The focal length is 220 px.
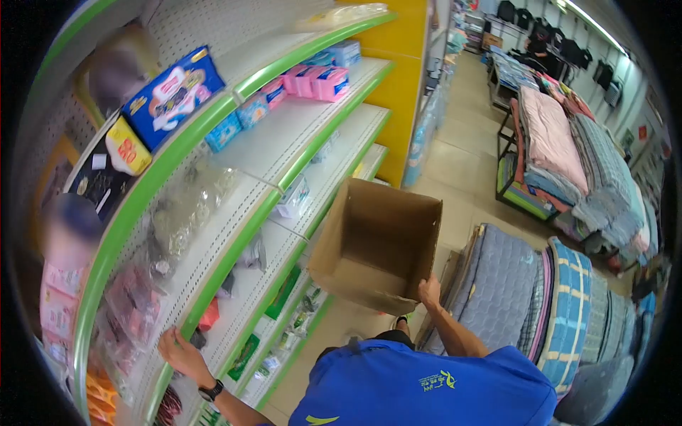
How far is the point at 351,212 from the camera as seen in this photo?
1210 millimetres

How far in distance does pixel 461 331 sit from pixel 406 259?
2.833 ft

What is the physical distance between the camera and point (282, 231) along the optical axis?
0.834 meters

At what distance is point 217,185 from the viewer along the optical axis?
480mm

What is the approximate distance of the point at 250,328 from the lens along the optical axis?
662 millimetres

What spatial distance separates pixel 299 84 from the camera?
0.710 meters

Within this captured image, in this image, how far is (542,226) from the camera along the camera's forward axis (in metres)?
1.861

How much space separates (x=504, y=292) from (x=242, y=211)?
1.332 meters

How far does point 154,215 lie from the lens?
1.496ft

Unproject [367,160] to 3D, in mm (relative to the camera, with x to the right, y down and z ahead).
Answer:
(142, -319, 1401)

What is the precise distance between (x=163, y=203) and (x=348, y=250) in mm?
1137

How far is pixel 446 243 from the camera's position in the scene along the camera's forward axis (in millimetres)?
1786

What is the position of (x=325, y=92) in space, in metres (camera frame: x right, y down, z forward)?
(-0.073, -0.414, 0.692)

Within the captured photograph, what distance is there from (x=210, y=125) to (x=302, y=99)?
57.7 centimetres

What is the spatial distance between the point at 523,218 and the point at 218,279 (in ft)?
9.300

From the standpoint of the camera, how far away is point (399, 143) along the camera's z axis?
4.711 feet

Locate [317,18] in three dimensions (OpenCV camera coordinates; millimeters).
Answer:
(-78, -530, 428)

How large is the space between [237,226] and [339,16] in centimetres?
63.1
